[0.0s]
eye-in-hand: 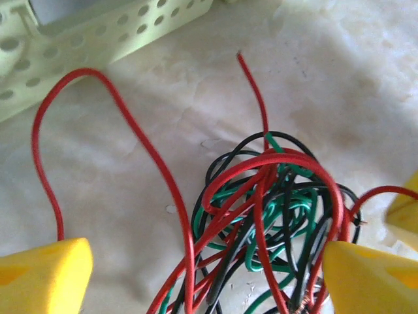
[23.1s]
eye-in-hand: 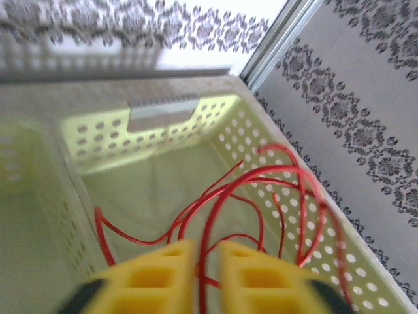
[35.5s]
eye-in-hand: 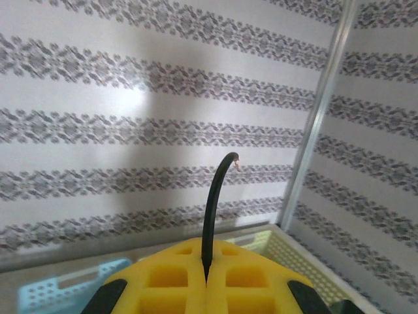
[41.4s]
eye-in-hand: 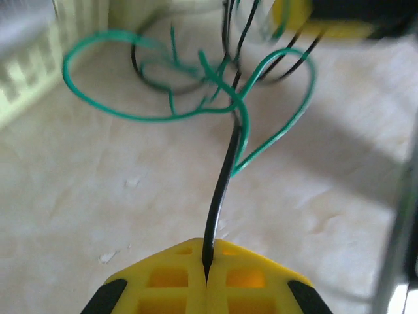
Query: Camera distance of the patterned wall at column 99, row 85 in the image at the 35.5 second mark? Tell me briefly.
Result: Around 22.0 inches.
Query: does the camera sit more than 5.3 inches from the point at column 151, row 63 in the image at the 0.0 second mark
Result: Yep
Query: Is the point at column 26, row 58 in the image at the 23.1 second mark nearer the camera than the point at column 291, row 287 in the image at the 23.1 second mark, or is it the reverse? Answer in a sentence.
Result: The point at column 291, row 287 in the image at the 23.1 second mark is closest.
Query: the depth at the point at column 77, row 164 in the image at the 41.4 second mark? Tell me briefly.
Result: Roughly 6.9 inches.
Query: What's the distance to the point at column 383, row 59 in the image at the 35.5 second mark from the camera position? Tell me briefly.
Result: Looks like 28.0 inches.
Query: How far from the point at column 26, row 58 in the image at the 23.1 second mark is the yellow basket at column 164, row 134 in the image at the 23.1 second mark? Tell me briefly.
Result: Roughly 7.3 inches.
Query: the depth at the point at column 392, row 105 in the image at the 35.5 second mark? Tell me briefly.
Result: Roughly 27.4 inches.
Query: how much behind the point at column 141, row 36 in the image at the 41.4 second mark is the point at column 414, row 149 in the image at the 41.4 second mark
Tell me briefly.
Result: 3.0 inches.
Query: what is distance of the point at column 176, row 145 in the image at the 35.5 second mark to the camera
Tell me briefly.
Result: It's roughly 27.6 inches from the lens.
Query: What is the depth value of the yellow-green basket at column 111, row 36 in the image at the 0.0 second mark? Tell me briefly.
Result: 6.0 inches.
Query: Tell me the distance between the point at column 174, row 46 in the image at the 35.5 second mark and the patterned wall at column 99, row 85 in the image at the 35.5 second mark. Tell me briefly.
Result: approx 7.8 inches
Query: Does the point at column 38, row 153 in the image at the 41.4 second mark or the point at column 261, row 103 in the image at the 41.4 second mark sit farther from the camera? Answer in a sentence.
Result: The point at column 261, row 103 in the image at the 41.4 second mark, it's more distant.
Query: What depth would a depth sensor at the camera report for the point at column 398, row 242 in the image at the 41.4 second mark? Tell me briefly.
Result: It's 9.7 inches away.
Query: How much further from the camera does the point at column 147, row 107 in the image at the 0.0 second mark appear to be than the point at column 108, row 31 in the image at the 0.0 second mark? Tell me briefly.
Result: by 1.3 inches
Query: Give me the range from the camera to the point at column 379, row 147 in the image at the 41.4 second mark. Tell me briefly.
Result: Around 11.2 inches.
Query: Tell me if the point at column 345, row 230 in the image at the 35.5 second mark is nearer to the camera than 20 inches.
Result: Nope
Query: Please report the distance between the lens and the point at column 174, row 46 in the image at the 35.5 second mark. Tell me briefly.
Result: It's roughly 23.8 inches from the lens.
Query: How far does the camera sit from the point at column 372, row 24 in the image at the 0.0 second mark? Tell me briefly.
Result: Its depth is about 10.6 inches.
